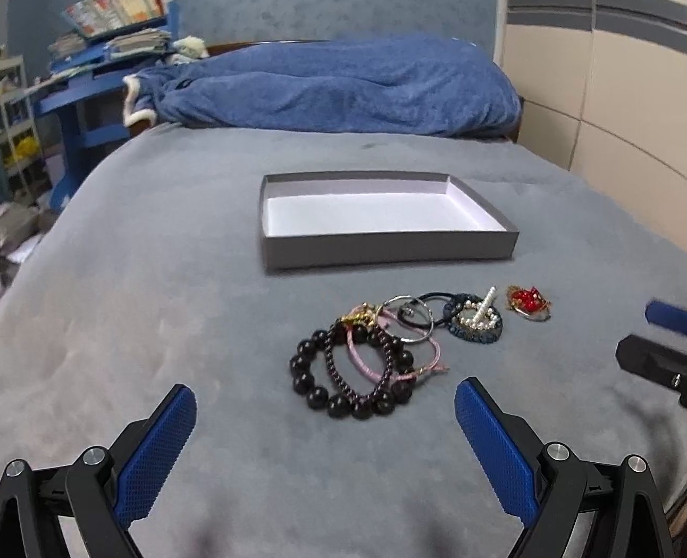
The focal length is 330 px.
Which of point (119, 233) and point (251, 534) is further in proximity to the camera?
point (119, 233)

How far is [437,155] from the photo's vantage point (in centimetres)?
74.9

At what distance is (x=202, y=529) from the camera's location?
0.120 m

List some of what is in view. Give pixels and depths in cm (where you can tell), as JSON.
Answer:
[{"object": "pink cord", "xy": [363, 368]}, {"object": "grey box", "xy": [391, 252], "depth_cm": 32.2}, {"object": "grey bedcover", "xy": [167, 289], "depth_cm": 27.9}]

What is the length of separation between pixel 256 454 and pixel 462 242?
0.924 ft

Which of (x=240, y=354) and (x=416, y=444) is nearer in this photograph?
(x=416, y=444)

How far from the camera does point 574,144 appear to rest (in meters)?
1.229

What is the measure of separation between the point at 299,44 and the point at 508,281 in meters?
1.251

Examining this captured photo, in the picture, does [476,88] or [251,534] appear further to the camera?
[476,88]

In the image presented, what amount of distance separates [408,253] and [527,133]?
1.791m

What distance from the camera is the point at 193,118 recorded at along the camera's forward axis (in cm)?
88.7

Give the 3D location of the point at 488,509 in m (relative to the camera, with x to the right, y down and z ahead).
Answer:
(0.083, 0.126, 0.135)

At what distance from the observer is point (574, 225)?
47.8 centimetres

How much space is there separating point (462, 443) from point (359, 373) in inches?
3.39

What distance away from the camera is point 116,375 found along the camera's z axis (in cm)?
19.4

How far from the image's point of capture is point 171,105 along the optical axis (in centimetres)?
84.6

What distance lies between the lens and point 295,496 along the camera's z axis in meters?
0.145

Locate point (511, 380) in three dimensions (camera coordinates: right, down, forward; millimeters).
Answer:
(128, 75, 215)
